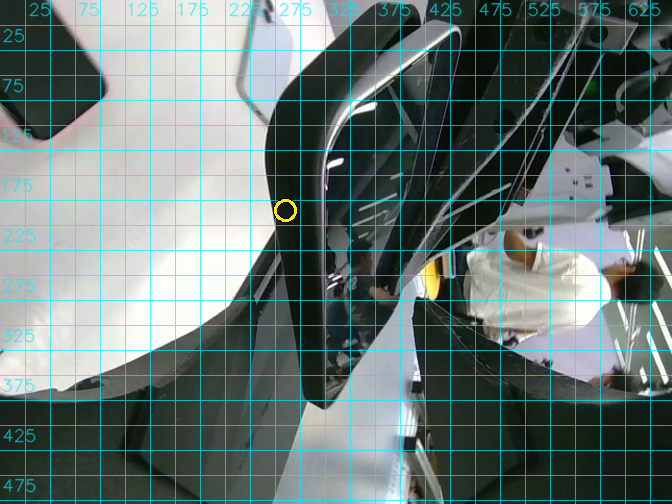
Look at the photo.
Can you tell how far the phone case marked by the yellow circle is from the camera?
Around 3.7 in
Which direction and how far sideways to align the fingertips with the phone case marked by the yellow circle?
Left: 0.4 in
